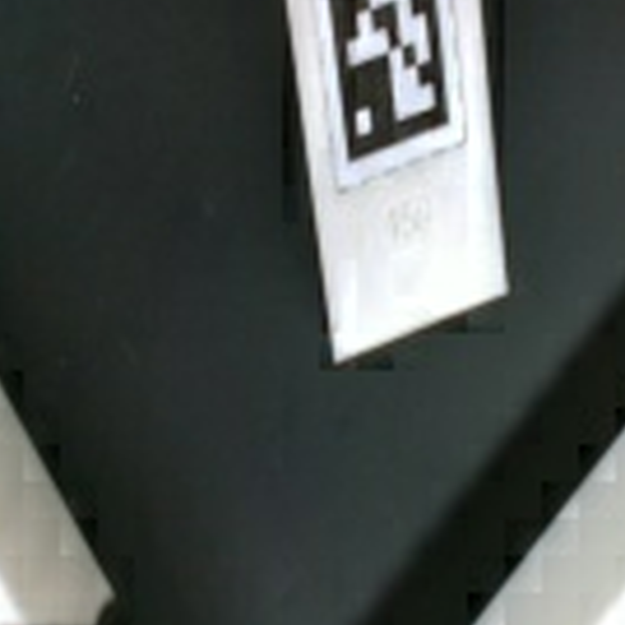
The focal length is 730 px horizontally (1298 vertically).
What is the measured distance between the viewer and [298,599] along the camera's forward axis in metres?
0.186

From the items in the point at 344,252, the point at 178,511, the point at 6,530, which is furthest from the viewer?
the point at 178,511

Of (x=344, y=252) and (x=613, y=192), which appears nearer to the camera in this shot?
(x=344, y=252)

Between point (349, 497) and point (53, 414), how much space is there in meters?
0.070

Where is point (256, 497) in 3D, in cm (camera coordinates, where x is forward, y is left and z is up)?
(18.2, 1.3, -2.5)

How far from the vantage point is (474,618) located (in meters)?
0.187

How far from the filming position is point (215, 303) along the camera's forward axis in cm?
17.5

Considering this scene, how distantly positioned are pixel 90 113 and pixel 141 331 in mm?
30

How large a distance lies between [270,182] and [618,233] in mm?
85

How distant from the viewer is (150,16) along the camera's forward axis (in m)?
0.165

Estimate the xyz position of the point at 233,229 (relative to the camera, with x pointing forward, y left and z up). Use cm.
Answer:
(17.2, 1.8, 1.1)

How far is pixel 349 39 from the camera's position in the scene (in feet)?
0.437

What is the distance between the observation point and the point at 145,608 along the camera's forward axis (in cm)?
18.5

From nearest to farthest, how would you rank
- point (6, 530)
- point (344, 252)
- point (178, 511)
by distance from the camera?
point (344, 252) → point (6, 530) → point (178, 511)

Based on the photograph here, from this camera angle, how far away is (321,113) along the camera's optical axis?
0.443 ft

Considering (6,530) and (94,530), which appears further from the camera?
(94,530)

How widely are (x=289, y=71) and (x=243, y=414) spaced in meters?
0.047

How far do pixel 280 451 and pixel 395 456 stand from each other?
0.093ft

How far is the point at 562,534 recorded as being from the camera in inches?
6.97

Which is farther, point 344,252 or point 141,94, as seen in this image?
point 141,94

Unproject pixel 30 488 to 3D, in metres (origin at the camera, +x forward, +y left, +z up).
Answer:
(0.172, 0.062, -0.022)

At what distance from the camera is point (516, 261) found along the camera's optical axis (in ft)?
0.569
